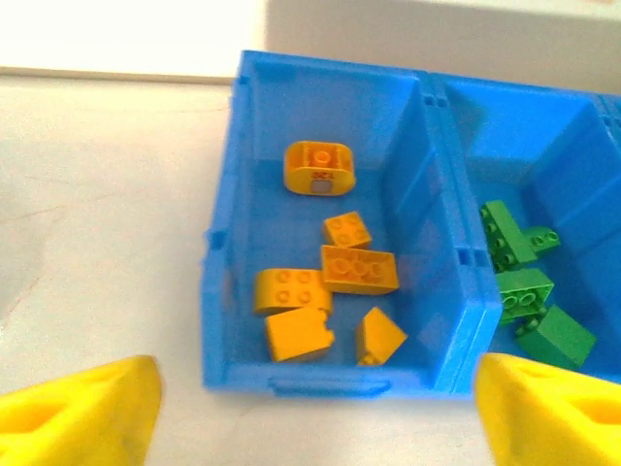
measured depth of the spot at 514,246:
0.327 metres
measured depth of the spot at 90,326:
0.283 metres
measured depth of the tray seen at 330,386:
0.234 metres
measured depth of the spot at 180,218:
0.340 metres
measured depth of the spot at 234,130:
0.253 metres
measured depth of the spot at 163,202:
0.346 metres
